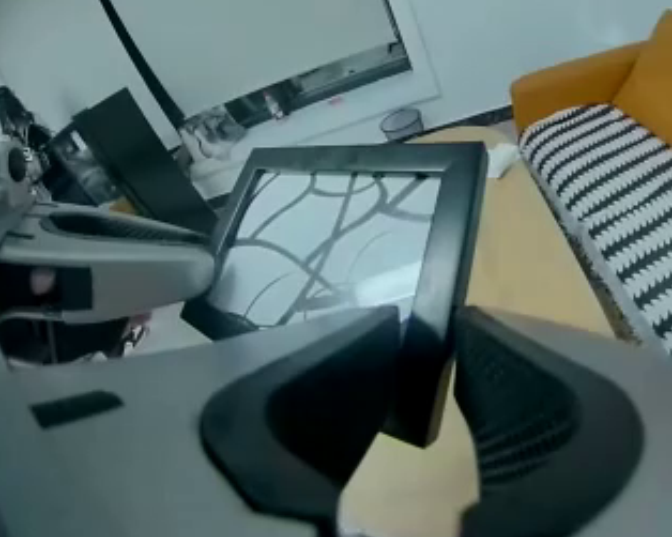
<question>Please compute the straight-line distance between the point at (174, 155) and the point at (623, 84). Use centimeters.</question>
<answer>273.6 cm</answer>
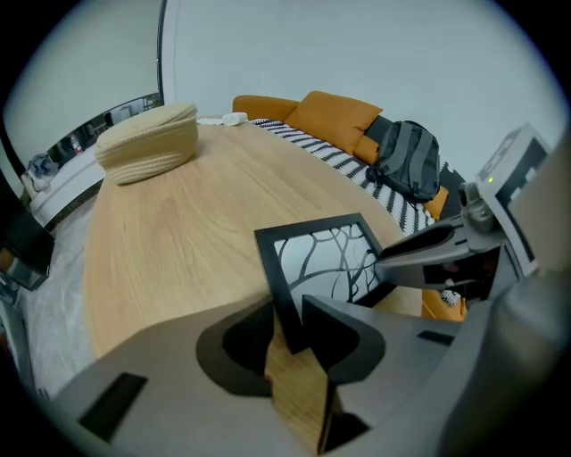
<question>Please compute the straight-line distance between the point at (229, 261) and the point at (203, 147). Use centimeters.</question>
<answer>29.6 cm</answer>
